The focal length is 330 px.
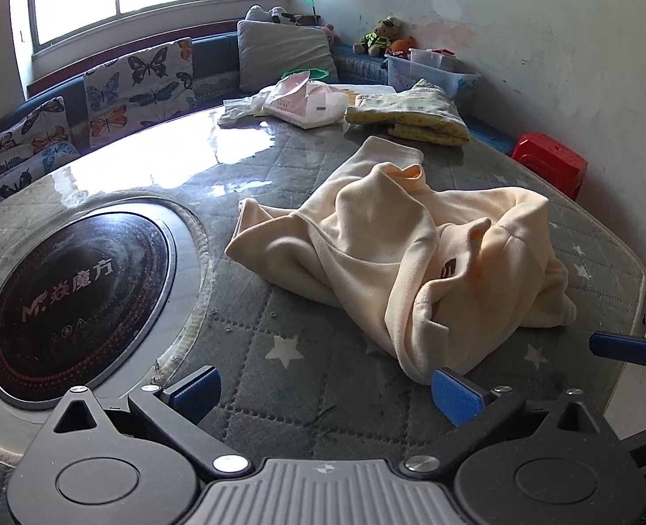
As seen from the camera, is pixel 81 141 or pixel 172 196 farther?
pixel 81 141

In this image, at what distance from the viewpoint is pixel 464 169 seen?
400mm

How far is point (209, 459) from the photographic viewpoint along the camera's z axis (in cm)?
5.8

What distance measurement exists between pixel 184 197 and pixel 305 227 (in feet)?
0.568

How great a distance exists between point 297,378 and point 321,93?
398 millimetres

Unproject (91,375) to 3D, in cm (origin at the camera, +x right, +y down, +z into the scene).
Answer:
(-16.8, 7.8, 18.4)

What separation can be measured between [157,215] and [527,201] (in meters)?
0.351

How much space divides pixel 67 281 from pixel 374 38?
6.721ft

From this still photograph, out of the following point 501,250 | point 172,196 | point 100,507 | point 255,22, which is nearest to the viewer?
point 100,507

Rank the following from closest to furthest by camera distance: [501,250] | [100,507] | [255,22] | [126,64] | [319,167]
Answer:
[100,507] → [501,250] → [319,167] → [126,64] → [255,22]

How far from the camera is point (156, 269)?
0.855 feet

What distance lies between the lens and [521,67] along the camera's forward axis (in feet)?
3.758

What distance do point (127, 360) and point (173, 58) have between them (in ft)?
5.867

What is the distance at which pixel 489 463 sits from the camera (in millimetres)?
52

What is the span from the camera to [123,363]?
0.637 feet

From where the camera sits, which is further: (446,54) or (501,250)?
(446,54)

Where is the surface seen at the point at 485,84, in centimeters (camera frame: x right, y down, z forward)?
(81.4, -92.3, 134.8)

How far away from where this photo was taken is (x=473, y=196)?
0.314 m

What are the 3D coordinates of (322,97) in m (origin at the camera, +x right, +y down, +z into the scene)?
(-0.002, -0.242, 0.438)

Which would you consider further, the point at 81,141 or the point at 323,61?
the point at 323,61

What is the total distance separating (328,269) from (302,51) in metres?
1.949

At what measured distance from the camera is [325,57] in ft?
5.747

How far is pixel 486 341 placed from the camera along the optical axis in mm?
186
